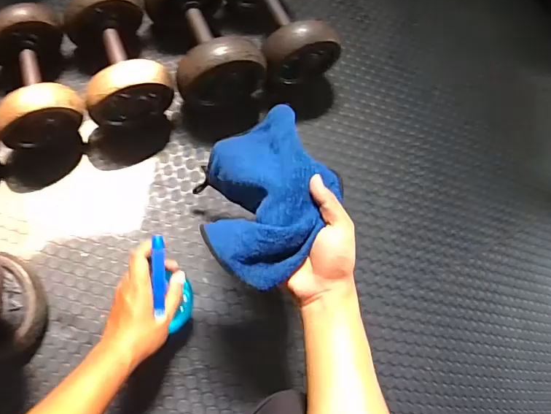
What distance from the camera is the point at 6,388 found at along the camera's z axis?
53.9cm

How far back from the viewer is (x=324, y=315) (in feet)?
1.44

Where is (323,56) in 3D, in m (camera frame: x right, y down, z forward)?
(0.091, -0.246, 0.729)

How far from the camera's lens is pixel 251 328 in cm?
68.5

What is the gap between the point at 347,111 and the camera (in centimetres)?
82.2

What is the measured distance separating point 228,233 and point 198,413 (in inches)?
12.62

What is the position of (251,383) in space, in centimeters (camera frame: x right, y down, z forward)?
(-2.3, 26.4, 64.7)

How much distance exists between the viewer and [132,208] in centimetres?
68.1

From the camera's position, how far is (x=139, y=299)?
0.49m

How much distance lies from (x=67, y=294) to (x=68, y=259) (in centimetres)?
5.5

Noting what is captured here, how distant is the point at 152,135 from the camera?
70.2 centimetres

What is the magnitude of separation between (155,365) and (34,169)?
0.37 metres

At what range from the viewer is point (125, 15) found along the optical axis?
0.69 meters

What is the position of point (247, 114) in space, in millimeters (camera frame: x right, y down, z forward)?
(-46, -157, 762)

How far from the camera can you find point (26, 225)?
2.085 feet
